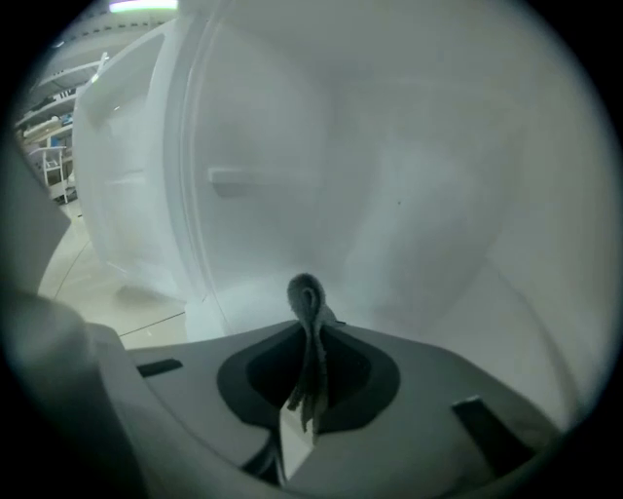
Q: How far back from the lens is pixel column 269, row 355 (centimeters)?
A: 6.3 centimeters from the camera.
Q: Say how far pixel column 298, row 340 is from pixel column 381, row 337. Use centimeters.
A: They're about 5.0 centimeters apart.
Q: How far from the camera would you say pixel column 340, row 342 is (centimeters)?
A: It's 7.7 centimeters away.
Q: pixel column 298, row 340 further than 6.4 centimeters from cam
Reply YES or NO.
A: YES
